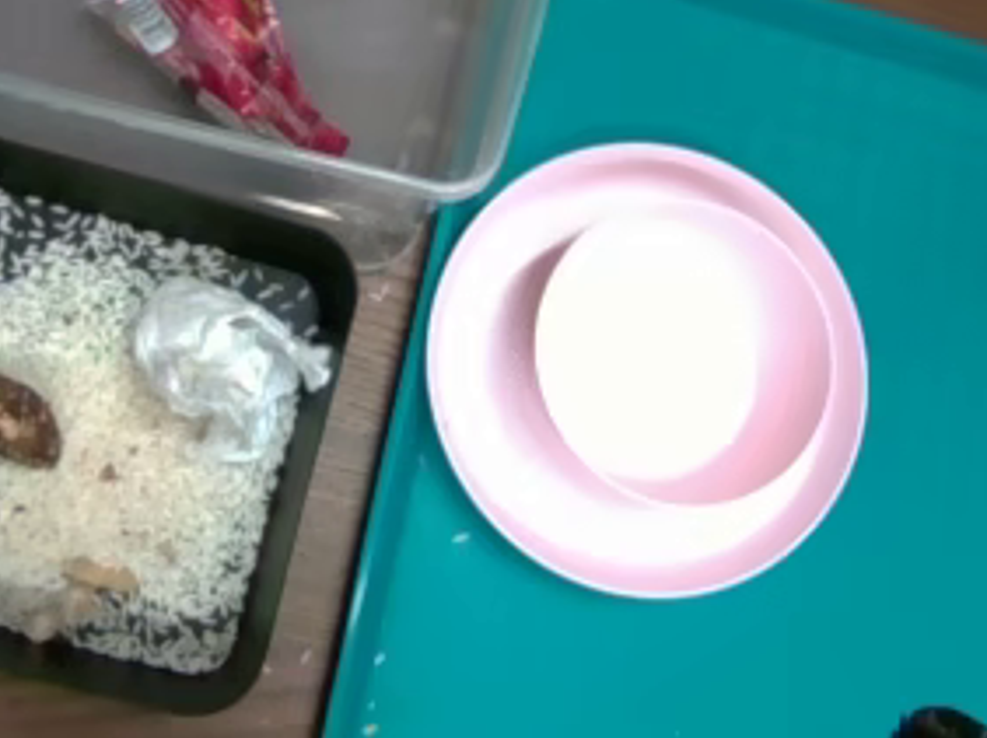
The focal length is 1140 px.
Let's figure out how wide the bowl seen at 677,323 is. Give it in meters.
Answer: 0.120 meters
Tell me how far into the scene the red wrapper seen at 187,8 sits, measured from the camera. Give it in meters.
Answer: 0.456 meters
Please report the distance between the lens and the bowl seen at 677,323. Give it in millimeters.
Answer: 474 millimeters
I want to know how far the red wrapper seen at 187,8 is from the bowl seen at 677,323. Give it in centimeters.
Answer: 23.8 centimeters
